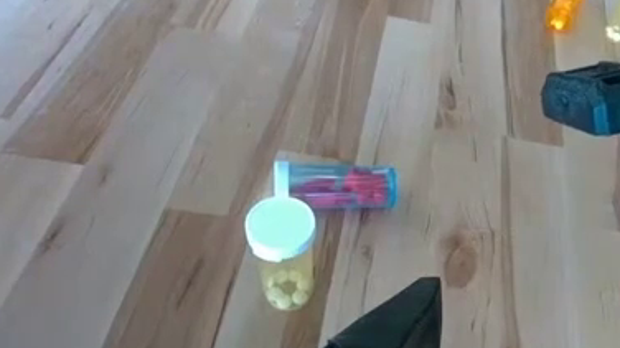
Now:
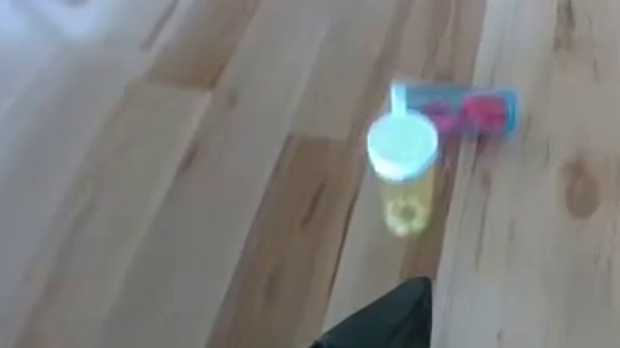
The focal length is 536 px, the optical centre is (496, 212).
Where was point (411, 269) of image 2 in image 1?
[290, 344]
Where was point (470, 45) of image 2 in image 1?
[356, 122]
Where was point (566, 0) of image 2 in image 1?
[448, 82]
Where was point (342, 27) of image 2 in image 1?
[227, 101]
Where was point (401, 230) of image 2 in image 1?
[281, 305]
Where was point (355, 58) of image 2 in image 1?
[239, 133]
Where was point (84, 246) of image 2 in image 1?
out of view
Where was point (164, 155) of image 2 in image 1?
[22, 233]
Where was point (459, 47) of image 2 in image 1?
[345, 123]
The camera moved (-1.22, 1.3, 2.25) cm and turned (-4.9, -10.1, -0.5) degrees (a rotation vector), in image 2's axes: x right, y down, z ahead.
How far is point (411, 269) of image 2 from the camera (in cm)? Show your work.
Same point in image 1: (290, 344)
Lens distortion: small
Corrected for the turn = (290, 344) rotated by (4.9, 10.1, 0.5) degrees = (394, 290)
Parallax in y = 290 - 269 = 21 px
Pixels from centre = 290 - 212 = 78 px
Depth = (focal length * move down - pixels from centre * move ahead) / parallax = (536 * 1.3 - 78 * 2.25) / 21 = (696.8 - 175.5) / 21 = 521.3 / 21 = 24.8 cm
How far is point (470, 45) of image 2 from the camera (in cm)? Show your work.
Same point in image 1: (356, 122)
Lens distortion: small
Corrected for the turn = (356, 122) rotated by (4.9, 10.1, 0.5) degrees = (453, 77)
Parallax in y = 77 - 45 = 32 px
Pixels from centre = 77 - 212 = -135 px
Depth = (focal length * move down - pixels from centre * move ahead) / parallax = (536 * 1.3 - (-135) * 2.25) / 32 = (696.8 - (-303.75)) / 32 = 1000.55 / 32 = 31.3 cm
